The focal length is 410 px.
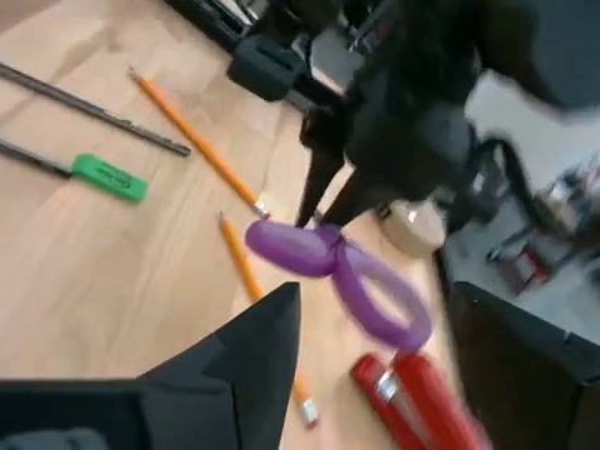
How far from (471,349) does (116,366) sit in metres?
0.22

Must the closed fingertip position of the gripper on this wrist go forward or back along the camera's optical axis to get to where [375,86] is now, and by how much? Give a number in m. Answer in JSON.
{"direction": "forward", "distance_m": 0.097}

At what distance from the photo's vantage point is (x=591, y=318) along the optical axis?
3714mm

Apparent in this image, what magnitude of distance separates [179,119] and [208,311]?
0.641 feet

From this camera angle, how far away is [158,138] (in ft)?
1.19

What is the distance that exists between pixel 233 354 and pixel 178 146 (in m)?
0.34

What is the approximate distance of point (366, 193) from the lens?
0.805ft

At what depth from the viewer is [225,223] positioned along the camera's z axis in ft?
1.18

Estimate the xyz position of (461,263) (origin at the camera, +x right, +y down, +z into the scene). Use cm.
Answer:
(120.8, 28.5, 291.7)

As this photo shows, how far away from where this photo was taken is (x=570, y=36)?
0.13m

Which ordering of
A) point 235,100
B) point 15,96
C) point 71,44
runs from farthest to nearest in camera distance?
point 235,100 → point 71,44 → point 15,96

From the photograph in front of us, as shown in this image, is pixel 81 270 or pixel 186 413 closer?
pixel 186 413

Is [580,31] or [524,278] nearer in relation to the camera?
[580,31]

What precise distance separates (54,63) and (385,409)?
39.3 cm

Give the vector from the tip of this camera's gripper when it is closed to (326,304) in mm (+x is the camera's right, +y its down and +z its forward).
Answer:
(6, 57, 280)

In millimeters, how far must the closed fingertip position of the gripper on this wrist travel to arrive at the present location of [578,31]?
117

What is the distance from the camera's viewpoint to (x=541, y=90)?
143mm

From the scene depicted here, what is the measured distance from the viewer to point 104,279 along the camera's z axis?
26.6cm

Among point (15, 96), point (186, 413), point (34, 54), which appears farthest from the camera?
point (34, 54)

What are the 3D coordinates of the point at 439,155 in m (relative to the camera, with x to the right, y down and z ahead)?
(0.063, -0.031, 0.178)

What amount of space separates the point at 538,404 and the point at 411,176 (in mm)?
135

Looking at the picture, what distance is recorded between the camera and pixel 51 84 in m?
0.33

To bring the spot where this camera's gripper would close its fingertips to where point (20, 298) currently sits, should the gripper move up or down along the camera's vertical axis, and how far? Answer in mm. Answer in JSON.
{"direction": "down", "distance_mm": 21}

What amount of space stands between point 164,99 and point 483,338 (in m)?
0.39

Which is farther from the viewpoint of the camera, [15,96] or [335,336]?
[335,336]

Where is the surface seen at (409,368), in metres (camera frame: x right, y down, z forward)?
(0.091, 0.118, 0.327)

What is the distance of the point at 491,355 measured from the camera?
79 mm
